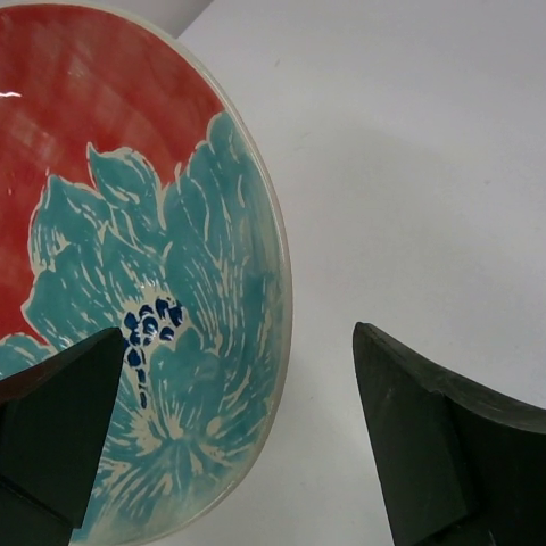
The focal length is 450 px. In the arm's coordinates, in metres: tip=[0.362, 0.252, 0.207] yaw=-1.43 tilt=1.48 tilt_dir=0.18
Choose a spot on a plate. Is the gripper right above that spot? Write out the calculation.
Plate: pixel (98, 196)
Going straight down, the gripper lands at: (369, 449)
Offset right in the picture ~ -0.052 m
Offset up in the picture ~ 0.063 m
Picture right, in the arm's axes = (cos(yaw), sin(yaw)) = (cos(-1.43), sin(-1.43)) = (0.140, -0.990)
Picture up, in the arm's axes = (-sin(yaw), cos(yaw)) = (0.990, 0.140)
Move = offset right * picture right + offset up * picture up = -0.052 * (0.140, -0.990) + 0.063 * (0.990, 0.140) = (0.055, 0.060) m
Goal = tip + move = (0.362, 0.252) + (0.055, 0.060) = (0.417, 0.312) m
Length of the move = sqrt(0.055**2 + 0.060**2) = 0.081 m
Lined up (within 0.02 m)? 0.081 >= 0.02, so no
